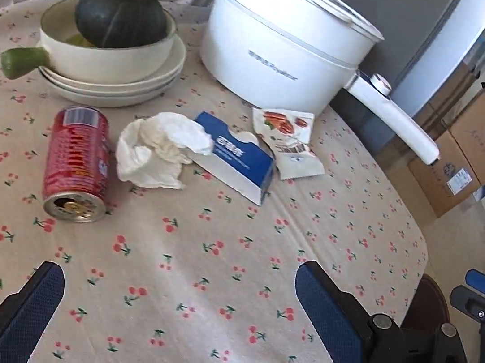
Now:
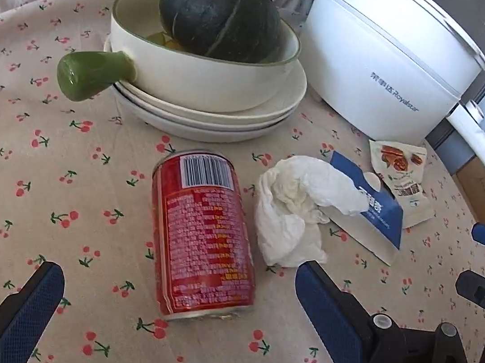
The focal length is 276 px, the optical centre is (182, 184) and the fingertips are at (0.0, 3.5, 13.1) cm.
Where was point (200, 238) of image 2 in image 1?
[65, 151]
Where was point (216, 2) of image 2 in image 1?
[105, 9]
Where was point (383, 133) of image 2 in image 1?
[269, 102]
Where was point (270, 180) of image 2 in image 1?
[135, 127]
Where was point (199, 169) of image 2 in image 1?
[75, 115]
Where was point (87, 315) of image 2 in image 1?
[3, 214]
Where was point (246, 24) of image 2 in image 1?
[126, 22]
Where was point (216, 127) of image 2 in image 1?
[106, 94]
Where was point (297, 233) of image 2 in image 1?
[144, 159]
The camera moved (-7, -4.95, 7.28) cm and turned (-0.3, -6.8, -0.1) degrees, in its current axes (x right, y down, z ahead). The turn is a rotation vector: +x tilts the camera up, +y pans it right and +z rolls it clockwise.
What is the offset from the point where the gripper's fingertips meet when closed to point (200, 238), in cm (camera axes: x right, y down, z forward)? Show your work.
Match in image 1: (65, 151)
Lens distortion: too large to triangulate
Depth ≈ 12.4 cm
Right of the camera = (x − centre x) × depth ÷ focal length = (200 − 182) × 12.4 ÷ 276 = 0.8 cm
Down from the camera = (y − centre y) × depth ÷ focal length = (238 − 184) × 12.4 ÷ 276 = 2.4 cm
From the fingertips = (right, down, depth) − fingertips = (0.8, 2.4, 12.4) − (0.0, 3.5, 13.1) = (0.8, -1.1, -0.7) cm
Between the fingers? maybe
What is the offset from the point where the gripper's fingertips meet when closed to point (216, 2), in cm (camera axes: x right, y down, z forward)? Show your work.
Match in image 1: (105, 9)
Lens distortion: too large to triangulate
Depth ≈ 15.3 cm
Right of the camera ≈ 2.2 cm
Down from the camera ≈ -12.1 cm
From the fingertips = (right, down, depth) − fingertips = (2.2, -12.1, 15.3) − (0.0, 3.5, 13.1) = (2.2, -15.6, 2.2) cm
Between the fingers? no
